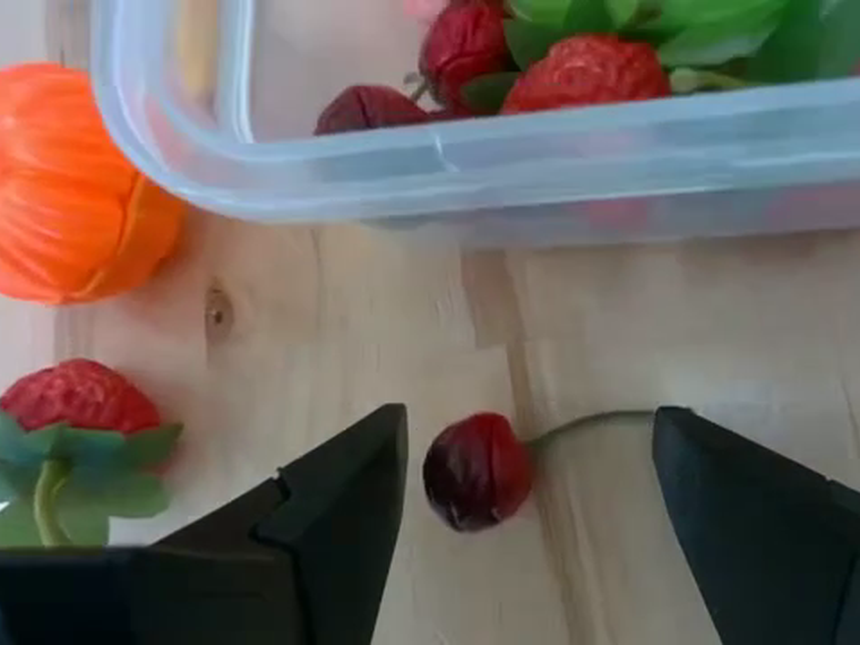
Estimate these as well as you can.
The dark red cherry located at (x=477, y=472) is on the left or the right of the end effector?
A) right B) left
B) left
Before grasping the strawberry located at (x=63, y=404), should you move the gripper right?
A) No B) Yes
A) No
